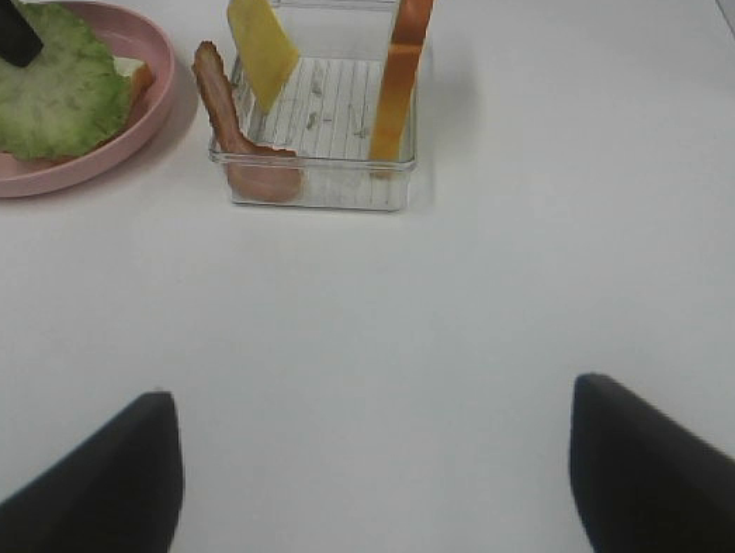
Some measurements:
- What distance separates the white desk at (478, 303) from the camera? Answer in cm.
- About 42.9 cm.
- Looking at this photo, what's the depth of point (590, 110)? Answer in cm.
- Depth: 54.1 cm.
- Measure the straight-line distance from point (703, 155) to the white desk at (478, 303). Answer in cm.
- Estimated: 22.0 cm.
- Depth to point (645, 546), please. Answer in cm.
- Approximately 9.7 cm.
- From this vantage point, how far off is point (703, 155)? Answer in cm.
- Estimated at 51.1 cm.
- What's the camera depth reading for point (66, 389)? Answer in cm.
- Around 39.2 cm.
- depth of point (239, 23)
Answer in cm.
- Maybe 49.6 cm.
